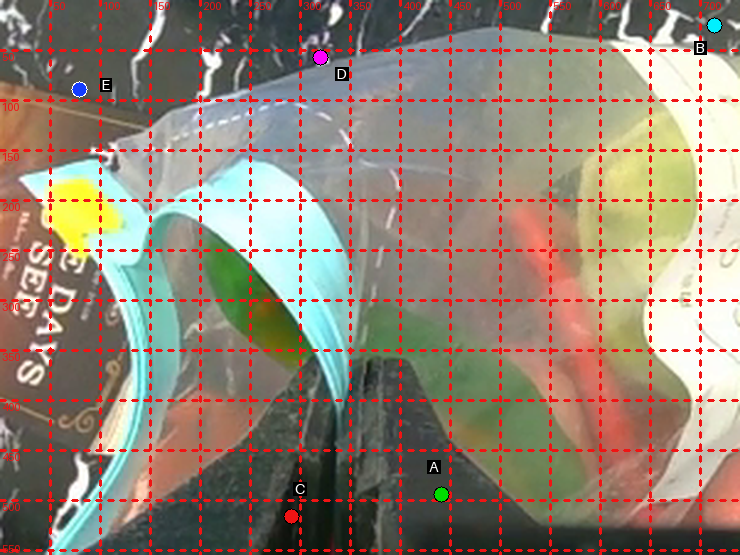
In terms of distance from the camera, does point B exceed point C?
yes

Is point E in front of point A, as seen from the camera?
no

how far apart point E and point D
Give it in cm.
~12.9 centimeters

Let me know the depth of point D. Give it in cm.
~43.6 centimeters

